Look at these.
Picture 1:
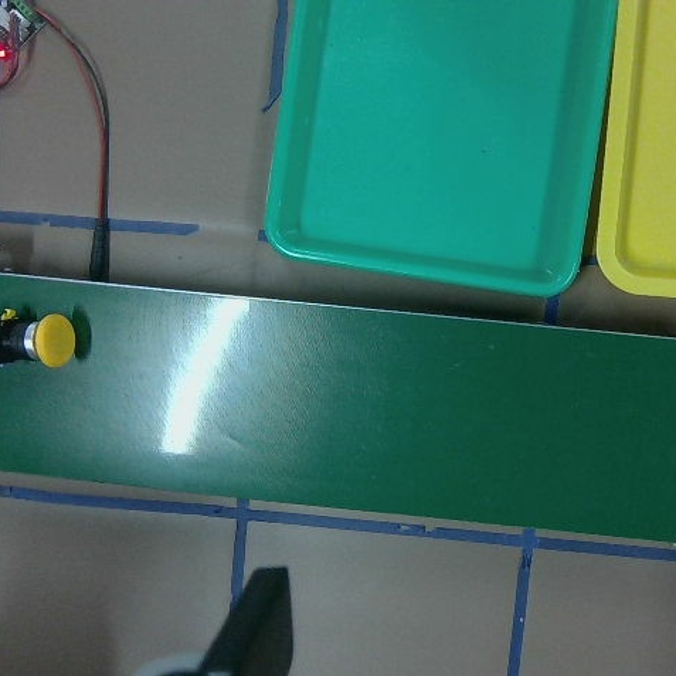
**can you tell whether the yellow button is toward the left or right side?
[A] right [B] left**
B

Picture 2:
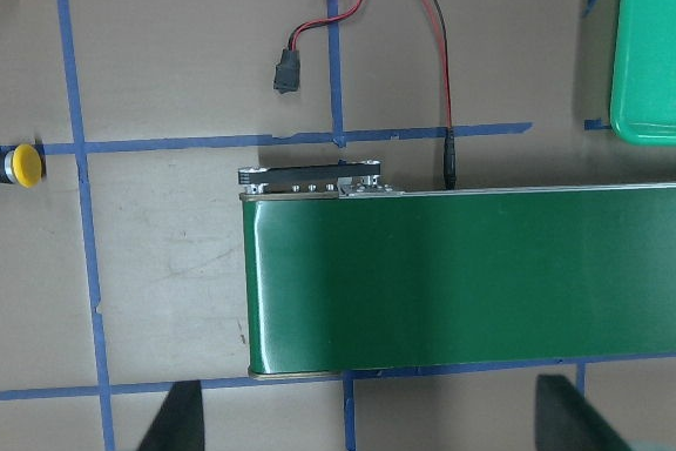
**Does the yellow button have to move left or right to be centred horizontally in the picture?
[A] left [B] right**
B

